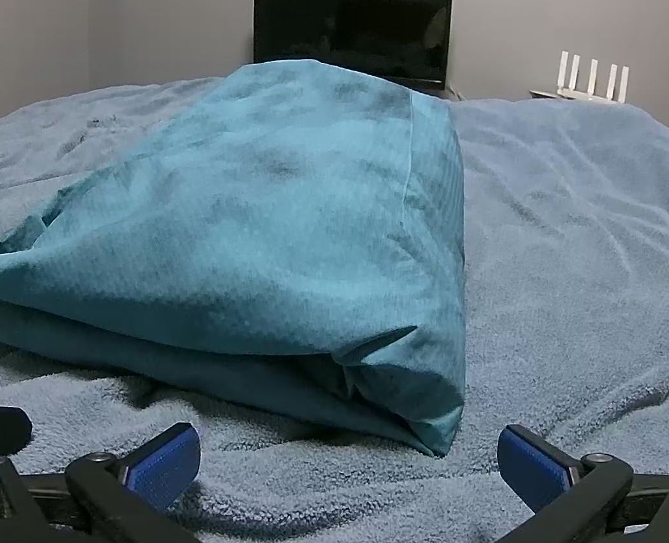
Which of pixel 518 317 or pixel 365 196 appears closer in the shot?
pixel 365 196

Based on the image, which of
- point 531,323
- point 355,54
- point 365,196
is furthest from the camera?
point 355,54

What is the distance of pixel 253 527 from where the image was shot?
0.185m

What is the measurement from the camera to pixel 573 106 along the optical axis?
2.711ft

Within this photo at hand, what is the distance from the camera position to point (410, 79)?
71.18 inches

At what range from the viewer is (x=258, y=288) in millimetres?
218

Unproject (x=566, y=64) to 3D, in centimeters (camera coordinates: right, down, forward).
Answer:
(94.5, -87.8, 173.1)

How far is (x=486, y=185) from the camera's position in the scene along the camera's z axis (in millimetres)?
569

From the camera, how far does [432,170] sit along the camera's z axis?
325mm

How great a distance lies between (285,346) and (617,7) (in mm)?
2135

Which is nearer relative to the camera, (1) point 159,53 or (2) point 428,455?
(2) point 428,455

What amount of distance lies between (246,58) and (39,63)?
1.224 metres

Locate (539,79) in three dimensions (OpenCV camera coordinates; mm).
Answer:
(833, -810, 1784)

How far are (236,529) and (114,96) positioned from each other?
3.249ft

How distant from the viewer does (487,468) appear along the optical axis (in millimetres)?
234

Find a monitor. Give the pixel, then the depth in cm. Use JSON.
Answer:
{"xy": [353, 24], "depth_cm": 173.7}

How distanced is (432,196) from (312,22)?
68.38 inches

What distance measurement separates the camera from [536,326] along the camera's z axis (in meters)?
0.340
